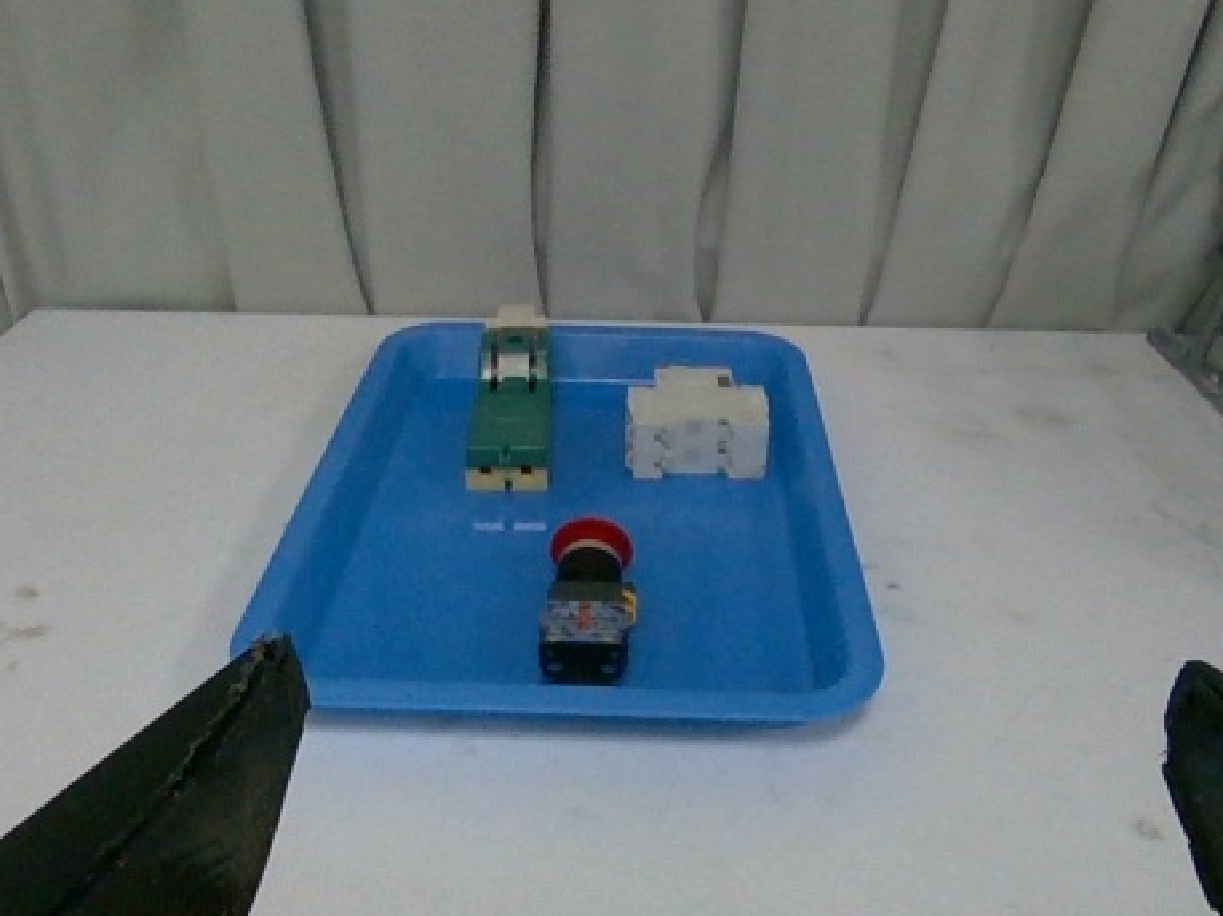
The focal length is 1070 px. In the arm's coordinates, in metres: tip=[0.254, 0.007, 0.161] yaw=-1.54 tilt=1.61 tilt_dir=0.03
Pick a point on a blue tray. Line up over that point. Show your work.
Blue tray: pixel (412, 599)
Going straight down, the gripper lands: below the picture
Offset right in the picture ≈ -0.102 m
Offset up in the picture ≈ 0.326 m
Picture right, in the arm's axes = (cos(yaw), sin(yaw)) = (cos(-1.54), sin(-1.54)) = (0.031, -1.000)
Picture up, in the arm's axes = (-sin(yaw), cos(yaw)) = (1.000, 0.031)
Move = offset right × picture right + offset up × picture up = -0.102 × (0.031, -1.000) + 0.326 × (1.000, 0.031) = (0.323, 0.112) m
Goal = tip + move = (0.254, 0.007) + (0.323, 0.112) = (0.577, 0.119) m
Distance to move = √(0.323² + 0.112²) = 0.342 m
Lined up to begin with (within 0.02 m)? 0.342 ≥ 0.02, so no
